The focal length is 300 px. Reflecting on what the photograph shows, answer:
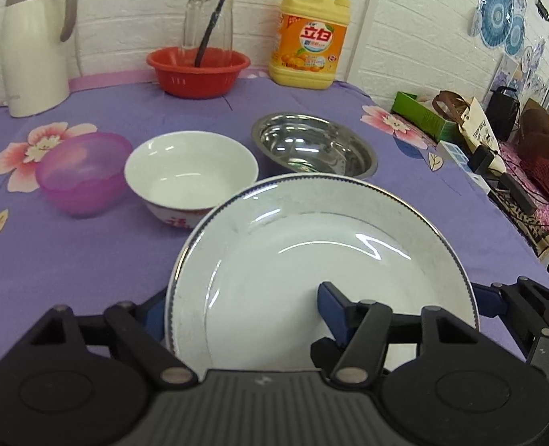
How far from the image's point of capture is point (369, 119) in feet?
1.746

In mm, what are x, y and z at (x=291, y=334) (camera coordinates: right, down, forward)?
(9, 57, 146)

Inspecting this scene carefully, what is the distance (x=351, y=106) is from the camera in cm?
56.9

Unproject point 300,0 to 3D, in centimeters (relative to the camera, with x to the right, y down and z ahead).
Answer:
(5.3, -42.8, 45.7)

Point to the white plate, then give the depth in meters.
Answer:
[320, 262], 0.172 meters

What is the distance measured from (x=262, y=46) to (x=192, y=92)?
26.1 cm

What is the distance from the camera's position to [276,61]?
1.806ft

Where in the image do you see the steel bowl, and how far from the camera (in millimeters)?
(314, 145), 356 millimeters

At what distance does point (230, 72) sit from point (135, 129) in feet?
0.607

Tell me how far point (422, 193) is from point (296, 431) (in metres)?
0.395

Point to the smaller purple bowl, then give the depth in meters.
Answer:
[82,172], 0.268 meters

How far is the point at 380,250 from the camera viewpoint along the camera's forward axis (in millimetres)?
184

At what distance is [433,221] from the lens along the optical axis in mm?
336

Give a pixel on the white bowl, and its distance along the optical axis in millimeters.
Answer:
(190, 174), 284 millimeters

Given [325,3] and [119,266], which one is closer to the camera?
[119,266]

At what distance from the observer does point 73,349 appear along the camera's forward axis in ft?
0.197

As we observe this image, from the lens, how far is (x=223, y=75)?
1.421ft

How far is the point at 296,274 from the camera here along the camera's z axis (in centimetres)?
16.4

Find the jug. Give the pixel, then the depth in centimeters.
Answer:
(37,45), 29.2 centimeters

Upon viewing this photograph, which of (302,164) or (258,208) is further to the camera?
(302,164)

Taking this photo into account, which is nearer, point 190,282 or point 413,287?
point 190,282

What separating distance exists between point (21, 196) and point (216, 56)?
37.9cm
